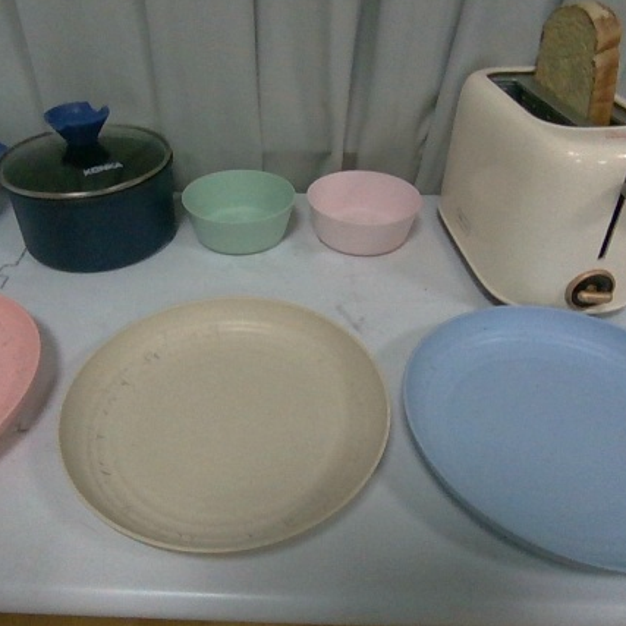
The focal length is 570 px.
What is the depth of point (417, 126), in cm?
63.1
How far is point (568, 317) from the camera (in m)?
0.47
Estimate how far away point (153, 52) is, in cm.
57.8
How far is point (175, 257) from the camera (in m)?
0.59
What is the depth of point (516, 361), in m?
0.46
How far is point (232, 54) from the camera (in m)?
0.57
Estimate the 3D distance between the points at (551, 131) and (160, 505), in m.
0.42
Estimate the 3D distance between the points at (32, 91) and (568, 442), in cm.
59.4
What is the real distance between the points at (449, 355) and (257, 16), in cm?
37.8
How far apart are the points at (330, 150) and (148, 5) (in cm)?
24.1
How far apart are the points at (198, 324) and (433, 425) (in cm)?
20.3
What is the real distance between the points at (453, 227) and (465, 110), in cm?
11.8
